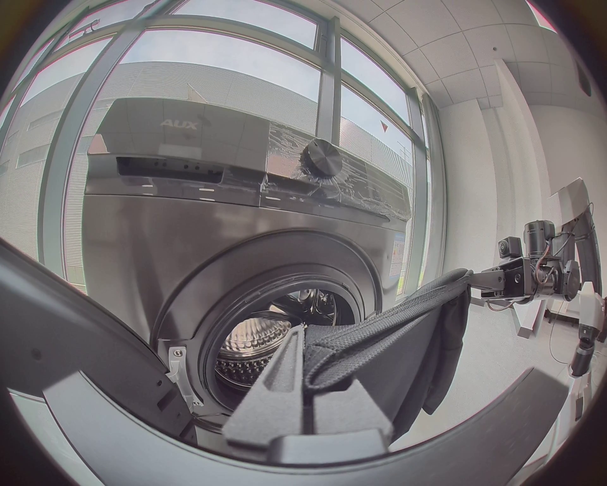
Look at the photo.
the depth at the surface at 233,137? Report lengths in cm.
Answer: Looking through the camera, the surface at 233,137 is about 15.8 centimeters away.
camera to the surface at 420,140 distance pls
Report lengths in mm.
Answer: Seen from the camera, the surface at 420,140 lies at a depth of 1625 millimeters.
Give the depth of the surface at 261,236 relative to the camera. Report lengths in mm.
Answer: Measured from the camera, the surface at 261,236 is 194 millimeters away.
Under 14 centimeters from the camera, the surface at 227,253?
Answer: No
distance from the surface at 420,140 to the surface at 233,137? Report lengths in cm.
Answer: Taking depth into account, the surface at 420,140 and the surface at 233,137 are 248.6 centimeters apart.
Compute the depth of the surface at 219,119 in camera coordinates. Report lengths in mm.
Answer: The camera is separated from the surface at 219,119 by 150 millimeters.
